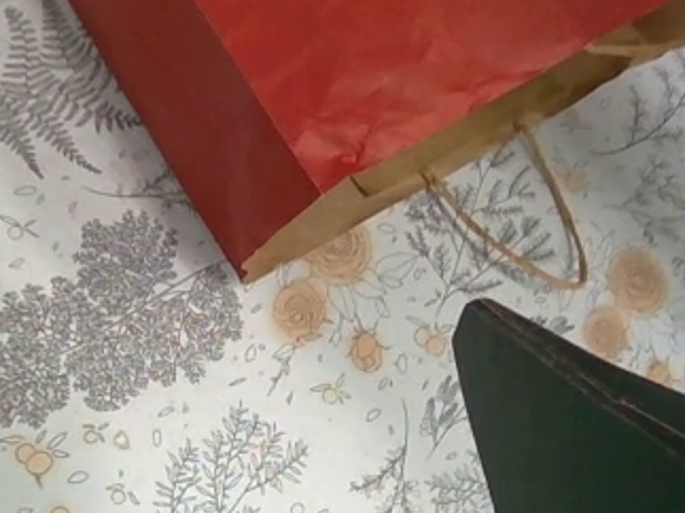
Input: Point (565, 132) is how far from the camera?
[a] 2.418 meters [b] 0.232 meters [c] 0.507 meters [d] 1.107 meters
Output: c
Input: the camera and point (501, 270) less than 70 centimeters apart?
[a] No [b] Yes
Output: b
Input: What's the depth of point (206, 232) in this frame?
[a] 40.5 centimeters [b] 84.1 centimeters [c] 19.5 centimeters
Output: a
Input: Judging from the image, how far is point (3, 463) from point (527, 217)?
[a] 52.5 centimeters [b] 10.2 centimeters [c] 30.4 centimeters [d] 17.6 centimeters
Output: c
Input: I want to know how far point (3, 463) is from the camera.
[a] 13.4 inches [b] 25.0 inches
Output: a
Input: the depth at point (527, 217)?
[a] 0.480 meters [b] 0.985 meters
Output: a
